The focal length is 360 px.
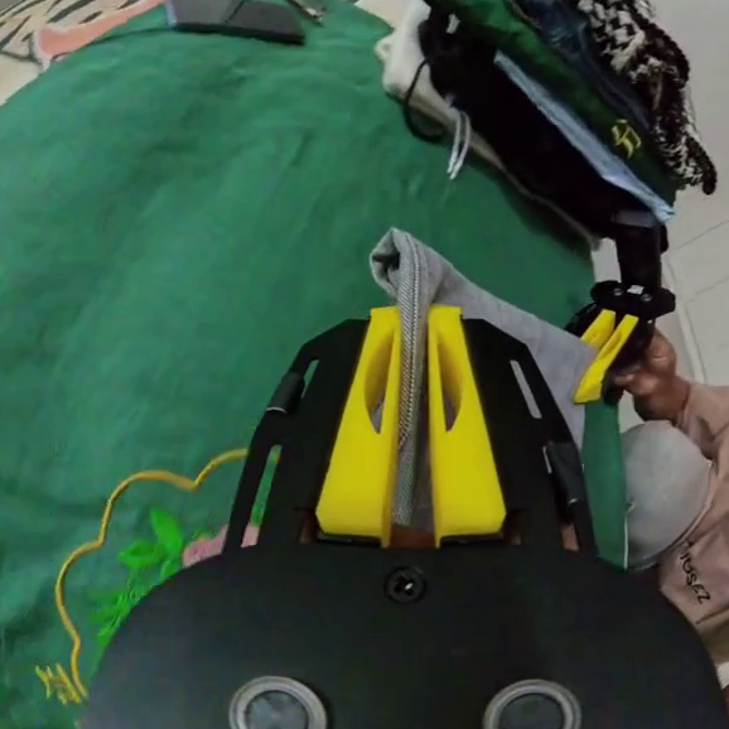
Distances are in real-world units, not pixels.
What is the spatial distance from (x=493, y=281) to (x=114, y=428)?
329 mm

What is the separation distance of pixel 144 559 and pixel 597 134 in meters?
0.535

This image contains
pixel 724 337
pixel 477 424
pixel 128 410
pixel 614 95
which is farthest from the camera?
pixel 724 337

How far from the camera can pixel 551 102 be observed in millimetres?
279

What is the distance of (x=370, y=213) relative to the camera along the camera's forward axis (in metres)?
0.279

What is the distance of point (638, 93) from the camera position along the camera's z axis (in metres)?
0.237

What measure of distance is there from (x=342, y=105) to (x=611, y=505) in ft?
1.685

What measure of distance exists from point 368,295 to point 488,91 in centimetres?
29.8

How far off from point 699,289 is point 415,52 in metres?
2.332

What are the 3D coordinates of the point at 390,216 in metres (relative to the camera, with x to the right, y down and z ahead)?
(0.021, -0.127, 0.289)

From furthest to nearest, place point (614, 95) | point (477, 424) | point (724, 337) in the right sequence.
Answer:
point (724, 337) → point (614, 95) → point (477, 424)

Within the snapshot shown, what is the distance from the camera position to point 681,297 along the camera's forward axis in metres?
1.637

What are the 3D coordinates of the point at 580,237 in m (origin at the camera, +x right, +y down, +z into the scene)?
(0.338, -0.193, 0.467)

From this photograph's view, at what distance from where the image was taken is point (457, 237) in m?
0.325

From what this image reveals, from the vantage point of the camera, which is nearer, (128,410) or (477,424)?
(477,424)

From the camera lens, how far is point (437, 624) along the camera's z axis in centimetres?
4.6

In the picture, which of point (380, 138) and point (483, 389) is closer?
point (483, 389)

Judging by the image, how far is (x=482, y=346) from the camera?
0.329 ft

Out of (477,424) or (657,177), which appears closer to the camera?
(477,424)

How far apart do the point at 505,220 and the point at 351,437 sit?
386 mm

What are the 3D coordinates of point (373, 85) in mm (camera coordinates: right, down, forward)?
(1, -322, 334)

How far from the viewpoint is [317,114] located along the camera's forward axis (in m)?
0.284

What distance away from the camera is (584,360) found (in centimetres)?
24.8
